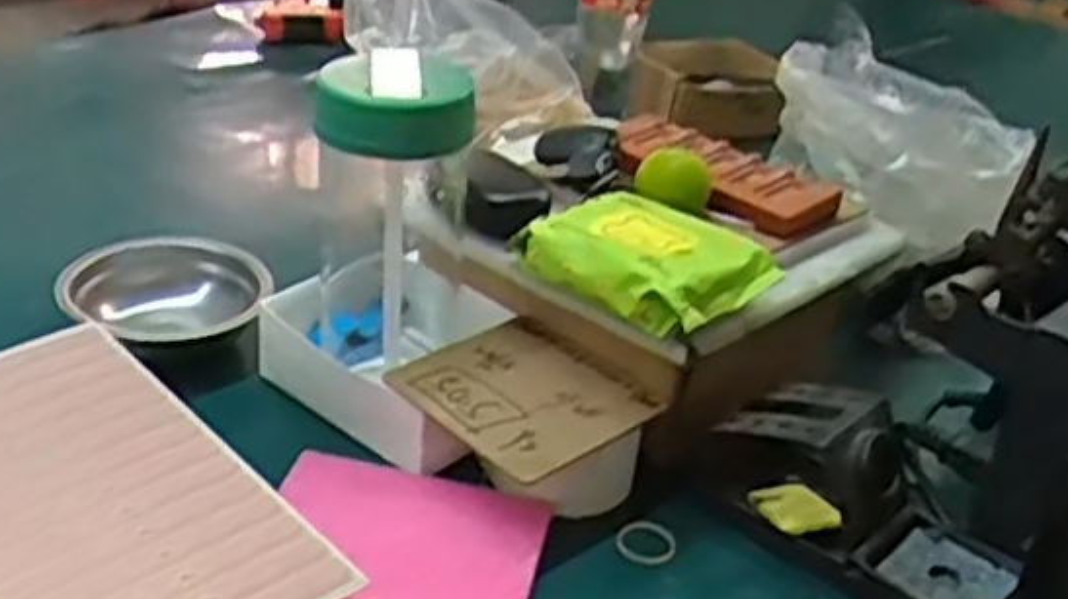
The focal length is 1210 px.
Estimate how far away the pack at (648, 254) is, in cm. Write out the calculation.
Edge pixels: (517, 240), (781, 278)
Real size ≈ 14.8 cm
Apparent size = √((781 − 517)² + (278 − 240)²) = 267 px
Depth = focal length × real size ÷ apparent size = 1210 × 14.8 ÷ 267 = 67.1 cm
